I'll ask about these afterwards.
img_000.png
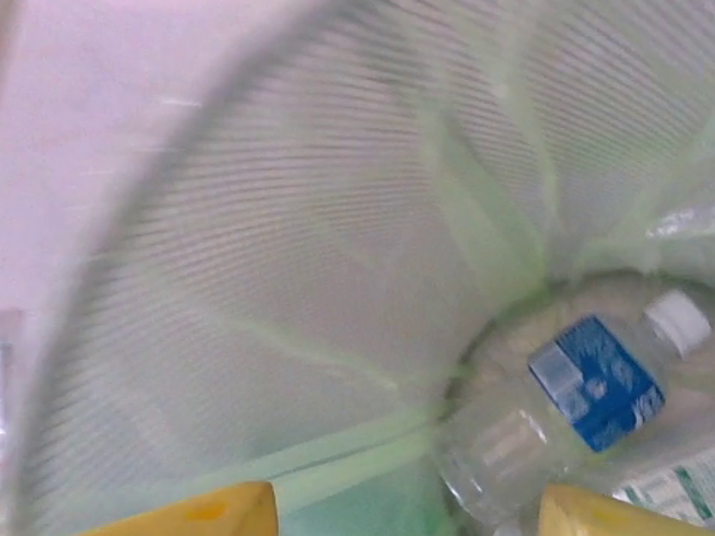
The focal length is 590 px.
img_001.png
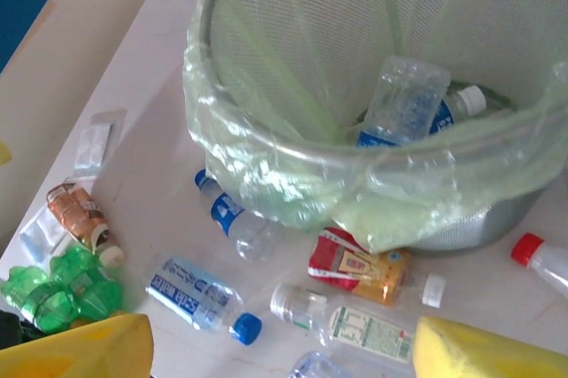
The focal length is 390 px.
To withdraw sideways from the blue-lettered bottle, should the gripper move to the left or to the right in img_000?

Left

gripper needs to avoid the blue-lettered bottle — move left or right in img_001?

Right

